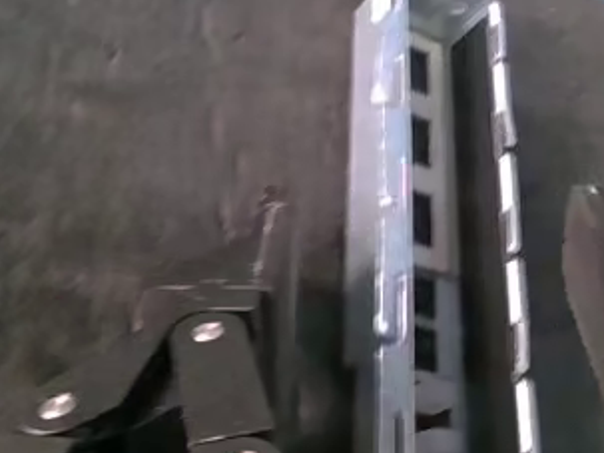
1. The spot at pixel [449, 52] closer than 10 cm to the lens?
Nope
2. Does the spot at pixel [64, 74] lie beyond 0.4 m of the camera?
Nope
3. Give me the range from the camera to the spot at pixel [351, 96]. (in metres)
The z-distance from the camera to the spot at pixel [351, 96] is 0.198 m.
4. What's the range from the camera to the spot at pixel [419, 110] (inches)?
The camera sees the spot at pixel [419, 110] at a depth of 7.7 in.
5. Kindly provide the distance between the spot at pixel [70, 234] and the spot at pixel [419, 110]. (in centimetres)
The actual distance between the spot at pixel [70, 234] and the spot at pixel [419, 110] is close to 8.1 cm.
